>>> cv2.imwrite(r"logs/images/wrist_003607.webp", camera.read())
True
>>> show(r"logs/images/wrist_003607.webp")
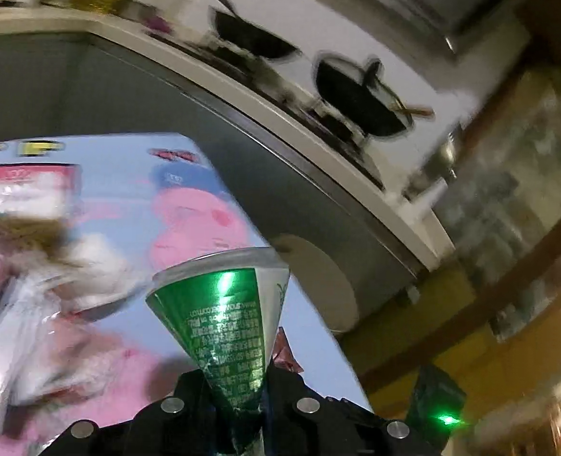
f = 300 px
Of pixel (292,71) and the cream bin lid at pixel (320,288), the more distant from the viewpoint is pixel (292,71).
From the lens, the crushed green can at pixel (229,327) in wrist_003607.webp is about eight centimetres away.
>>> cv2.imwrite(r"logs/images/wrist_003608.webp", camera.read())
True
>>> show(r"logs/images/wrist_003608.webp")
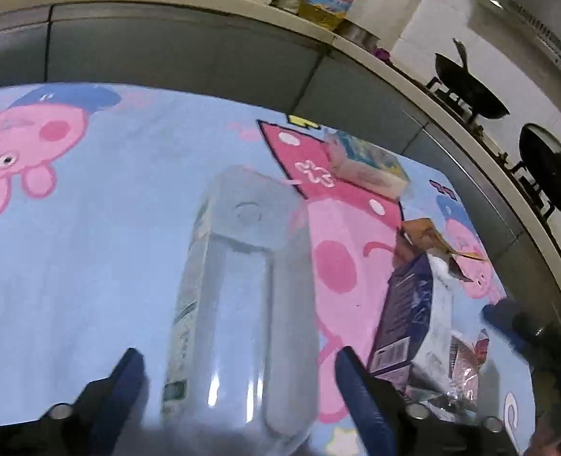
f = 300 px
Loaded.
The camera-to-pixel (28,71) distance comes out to thirty-one centimetres.
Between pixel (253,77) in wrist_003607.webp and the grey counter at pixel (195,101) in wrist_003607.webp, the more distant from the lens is pixel (253,77) in wrist_003607.webp.
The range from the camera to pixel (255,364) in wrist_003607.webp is eight centimetres.
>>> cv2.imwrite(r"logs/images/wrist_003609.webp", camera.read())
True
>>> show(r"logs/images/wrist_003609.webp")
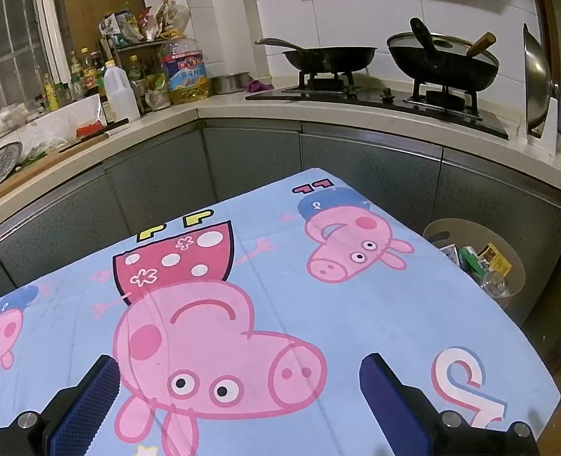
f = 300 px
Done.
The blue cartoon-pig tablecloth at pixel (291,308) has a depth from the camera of thirty-three centimetres.
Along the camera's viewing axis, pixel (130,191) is seventy-nine centimetres out.
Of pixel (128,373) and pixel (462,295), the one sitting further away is pixel (462,295).
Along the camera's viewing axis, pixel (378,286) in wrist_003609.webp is thirty-five centimetres out.
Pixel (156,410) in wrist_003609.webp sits twenty-three centimetres from the camera.
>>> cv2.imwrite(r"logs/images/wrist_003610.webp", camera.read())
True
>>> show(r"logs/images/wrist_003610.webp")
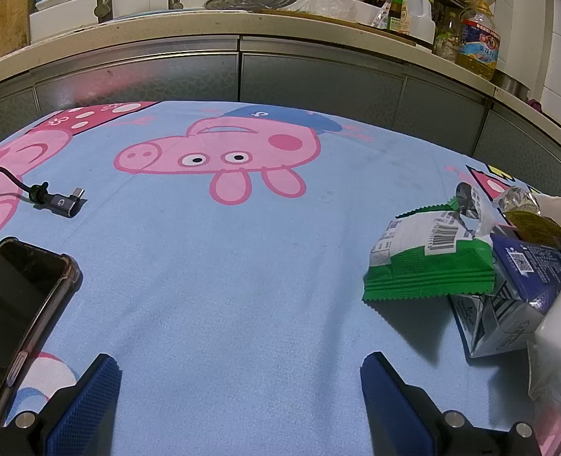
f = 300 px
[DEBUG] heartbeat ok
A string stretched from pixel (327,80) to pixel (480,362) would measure fifty-six centimetres.
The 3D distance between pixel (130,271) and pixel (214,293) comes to five centimetres.
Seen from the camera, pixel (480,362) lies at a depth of twelve centimetres.
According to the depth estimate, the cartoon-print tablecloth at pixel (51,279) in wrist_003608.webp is thirteen centimetres from the camera.
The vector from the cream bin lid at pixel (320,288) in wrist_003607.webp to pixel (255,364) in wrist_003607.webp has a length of fifty-three centimetres.
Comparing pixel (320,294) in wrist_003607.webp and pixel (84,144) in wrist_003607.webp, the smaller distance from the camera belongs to pixel (84,144) in wrist_003607.webp.
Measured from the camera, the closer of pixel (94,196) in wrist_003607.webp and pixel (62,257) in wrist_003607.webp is pixel (62,257) in wrist_003607.webp.
